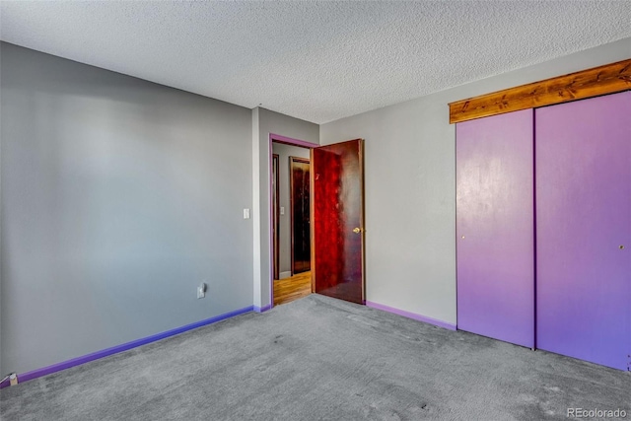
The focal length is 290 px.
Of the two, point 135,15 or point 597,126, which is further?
point 597,126

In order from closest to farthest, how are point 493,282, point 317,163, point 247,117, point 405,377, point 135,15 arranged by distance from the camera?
point 135,15 → point 405,377 → point 493,282 → point 247,117 → point 317,163

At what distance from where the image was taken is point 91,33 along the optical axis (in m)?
1.99

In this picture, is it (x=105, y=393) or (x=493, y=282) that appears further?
(x=493, y=282)

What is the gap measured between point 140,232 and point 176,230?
0.34m

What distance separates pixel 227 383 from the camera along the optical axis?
2.09 m

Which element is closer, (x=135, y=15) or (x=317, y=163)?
(x=135, y=15)

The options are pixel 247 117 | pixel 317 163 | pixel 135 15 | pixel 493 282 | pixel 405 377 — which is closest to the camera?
pixel 135 15

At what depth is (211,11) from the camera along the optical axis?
1.79 meters

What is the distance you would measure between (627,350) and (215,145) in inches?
160

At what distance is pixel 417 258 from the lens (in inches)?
128

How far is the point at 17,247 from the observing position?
2119 millimetres

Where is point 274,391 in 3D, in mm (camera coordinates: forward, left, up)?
(1981, 283, -1254)

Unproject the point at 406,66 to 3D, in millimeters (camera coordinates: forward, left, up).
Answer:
(2516, -801, 1264)

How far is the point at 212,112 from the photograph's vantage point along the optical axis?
3.25 meters

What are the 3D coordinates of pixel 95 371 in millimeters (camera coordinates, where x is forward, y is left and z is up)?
(2260, 1738, -1267)

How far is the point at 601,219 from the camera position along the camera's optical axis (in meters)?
2.22

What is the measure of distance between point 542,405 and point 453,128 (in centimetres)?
238

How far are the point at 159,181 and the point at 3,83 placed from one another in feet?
4.01

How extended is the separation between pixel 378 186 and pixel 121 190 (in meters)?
2.75

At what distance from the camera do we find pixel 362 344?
2658 mm

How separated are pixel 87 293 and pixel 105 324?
0.32m

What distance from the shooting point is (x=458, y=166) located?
9.57ft
